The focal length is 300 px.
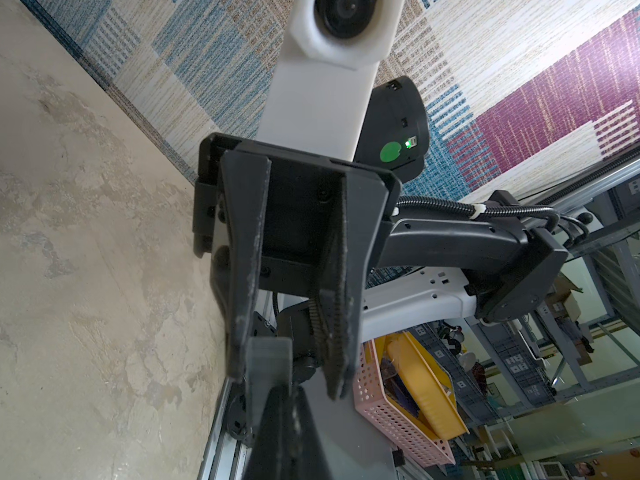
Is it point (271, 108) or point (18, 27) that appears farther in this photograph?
point (18, 27)

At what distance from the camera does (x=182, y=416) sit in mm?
338

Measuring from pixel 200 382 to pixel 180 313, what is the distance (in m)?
0.09

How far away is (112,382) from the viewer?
29.0cm

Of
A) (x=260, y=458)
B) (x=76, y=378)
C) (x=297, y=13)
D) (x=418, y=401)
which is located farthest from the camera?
(x=418, y=401)

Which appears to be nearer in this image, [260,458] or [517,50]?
[260,458]

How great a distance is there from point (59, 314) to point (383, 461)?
68.9 centimetres

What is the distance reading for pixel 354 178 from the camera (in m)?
0.13

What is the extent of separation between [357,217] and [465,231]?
0.23 metres

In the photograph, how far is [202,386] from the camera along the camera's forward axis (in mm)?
382

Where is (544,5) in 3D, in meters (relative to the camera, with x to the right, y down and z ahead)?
(0.349, -0.346, 0.504)

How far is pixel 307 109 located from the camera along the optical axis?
13.2 centimetres

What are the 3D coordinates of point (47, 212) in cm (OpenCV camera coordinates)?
(-31.9, -3.0, 31.0)

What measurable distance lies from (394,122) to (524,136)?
1.767ft

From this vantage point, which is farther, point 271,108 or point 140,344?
point 140,344

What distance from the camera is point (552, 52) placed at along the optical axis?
0.54 metres

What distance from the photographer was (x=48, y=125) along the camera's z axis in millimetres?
363

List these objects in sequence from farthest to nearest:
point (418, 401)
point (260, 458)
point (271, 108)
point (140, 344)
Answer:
point (418, 401), point (140, 344), point (271, 108), point (260, 458)

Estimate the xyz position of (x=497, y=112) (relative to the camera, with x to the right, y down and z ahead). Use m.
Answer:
(0.323, -0.221, 0.585)

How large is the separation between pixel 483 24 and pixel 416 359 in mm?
620

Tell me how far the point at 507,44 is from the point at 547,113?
0.15 m

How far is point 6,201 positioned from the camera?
27.9 centimetres

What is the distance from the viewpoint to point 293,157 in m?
0.13
